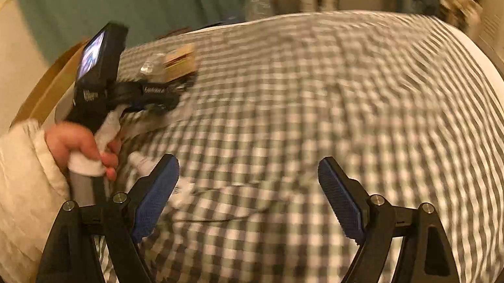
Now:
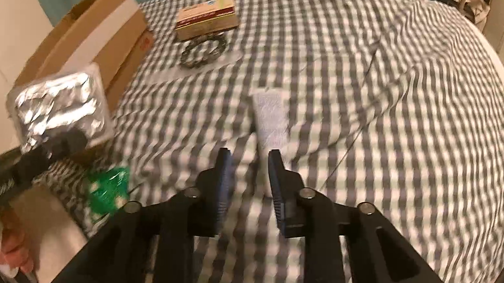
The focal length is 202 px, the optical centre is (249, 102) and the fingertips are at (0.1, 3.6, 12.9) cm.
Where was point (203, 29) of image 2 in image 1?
[163, 81]
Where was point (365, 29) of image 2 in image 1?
[324, 68]
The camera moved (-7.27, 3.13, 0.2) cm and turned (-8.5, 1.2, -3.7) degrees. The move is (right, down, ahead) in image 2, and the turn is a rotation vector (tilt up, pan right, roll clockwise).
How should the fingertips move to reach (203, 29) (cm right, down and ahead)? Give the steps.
Same point in image 1: (163, 81)
Lens distortion: too large to triangulate
Depth by eye ≈ 30.4 cm
Right of the camera ≈ -7.3 cm
Down from the camera ≈ -11.9 cm
Offset = (right, down, depth) - fingertips = (-7.3, -11.9, 30.4) - (0.1, 3.6, 12.9) = (-7.4, -15.5, 17.5) cm
If I closed now, would that point be between the fingertips? no
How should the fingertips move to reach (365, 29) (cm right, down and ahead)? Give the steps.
Same point in image 1: (324, 68)
Lens distortion: too large to triangulate
Depth by eye ≈ 24.9 cm
Right of the camera ≈ 17.4 cm
Down from the camera ≈ -11.0 cm
Offset = (right, down, depth) - fingertips = (17.4, -11.0, 24.9) - (0.1, 3.6, 12.9) = (17.3, -14.6, 12.0) cm
If I closed now, would that point be between the fingertips? no
